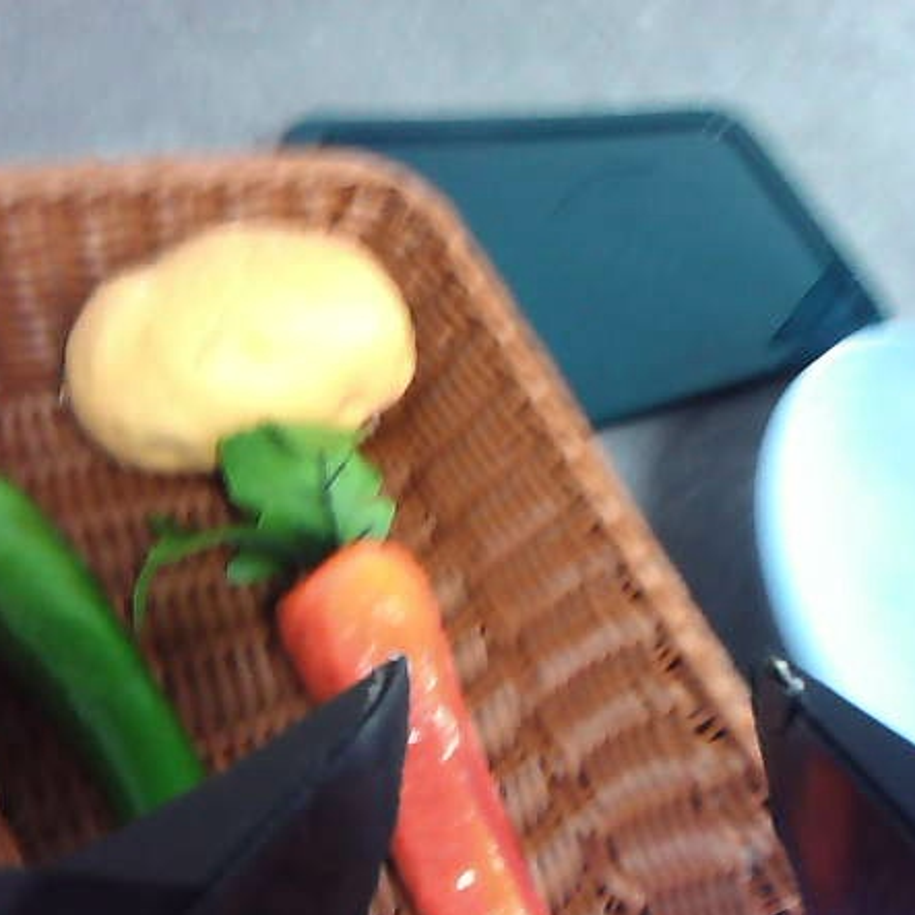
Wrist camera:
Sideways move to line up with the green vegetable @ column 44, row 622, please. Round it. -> 12 centimeters left
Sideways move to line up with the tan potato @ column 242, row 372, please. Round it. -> 9 centimeters left
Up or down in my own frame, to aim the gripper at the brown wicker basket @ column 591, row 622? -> down
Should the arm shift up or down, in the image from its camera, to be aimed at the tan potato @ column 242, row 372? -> up
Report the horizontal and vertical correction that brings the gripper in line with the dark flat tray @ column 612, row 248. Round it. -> 1 centimeter right, 3 centimeters up
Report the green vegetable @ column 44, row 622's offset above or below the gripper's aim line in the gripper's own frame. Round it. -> 3 centimeters down
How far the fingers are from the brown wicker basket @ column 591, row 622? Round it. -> 14 centimeters
